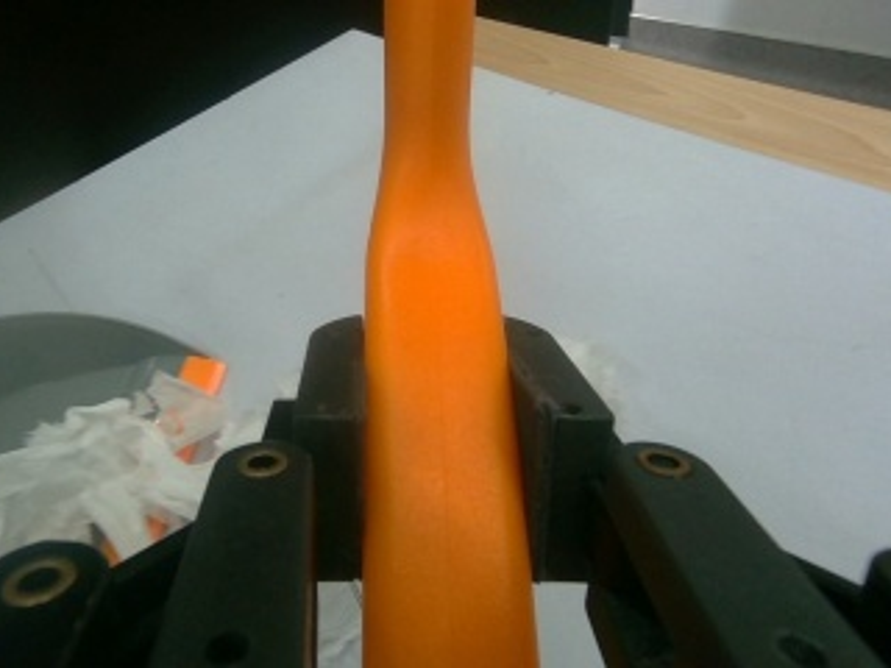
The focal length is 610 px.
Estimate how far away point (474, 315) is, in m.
0.093
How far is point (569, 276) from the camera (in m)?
0.265
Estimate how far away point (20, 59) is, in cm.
62.5
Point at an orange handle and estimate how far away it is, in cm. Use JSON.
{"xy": [449, 591], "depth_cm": 7.2}
